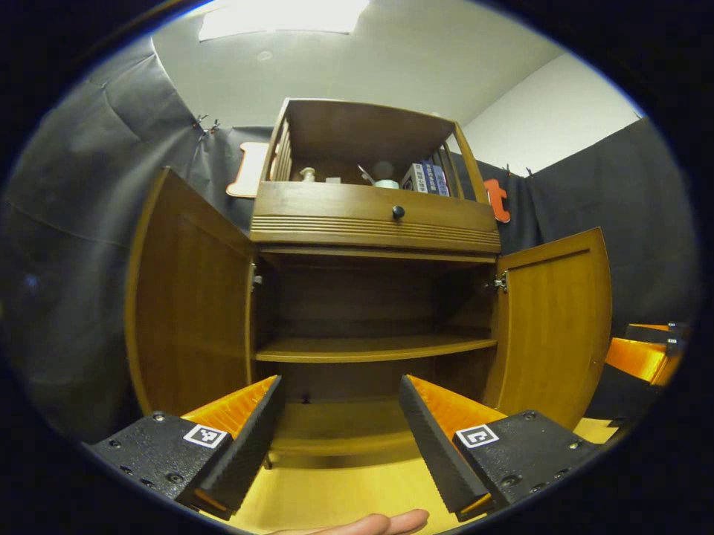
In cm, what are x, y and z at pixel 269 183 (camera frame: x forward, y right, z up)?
(39.9, -16.2, 18.1)

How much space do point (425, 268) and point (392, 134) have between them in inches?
20.65

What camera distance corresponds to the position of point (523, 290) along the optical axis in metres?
0.365

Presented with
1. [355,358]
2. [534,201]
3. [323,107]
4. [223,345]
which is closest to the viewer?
[223,345]

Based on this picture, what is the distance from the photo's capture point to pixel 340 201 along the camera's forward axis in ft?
1.343

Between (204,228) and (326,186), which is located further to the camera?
(326,186)

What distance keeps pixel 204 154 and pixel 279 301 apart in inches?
30.55

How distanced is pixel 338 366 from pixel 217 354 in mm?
499

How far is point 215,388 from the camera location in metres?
0.225

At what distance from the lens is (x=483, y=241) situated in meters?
0.438

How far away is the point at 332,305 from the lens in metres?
0.698

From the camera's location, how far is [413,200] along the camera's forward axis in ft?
1.418

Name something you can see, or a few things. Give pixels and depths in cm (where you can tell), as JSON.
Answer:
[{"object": "bare shelf", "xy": [374, 348]}, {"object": "wooden shoe cabinet", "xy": [374, 223], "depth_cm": 40.7}]

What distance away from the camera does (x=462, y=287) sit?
1.967 ft

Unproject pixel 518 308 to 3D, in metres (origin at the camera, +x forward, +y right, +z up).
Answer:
(0.377, 0.312, -0.088)

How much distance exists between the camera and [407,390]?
0.407ft

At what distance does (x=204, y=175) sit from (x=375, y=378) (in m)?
1.043

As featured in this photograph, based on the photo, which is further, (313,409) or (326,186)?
(313,409)
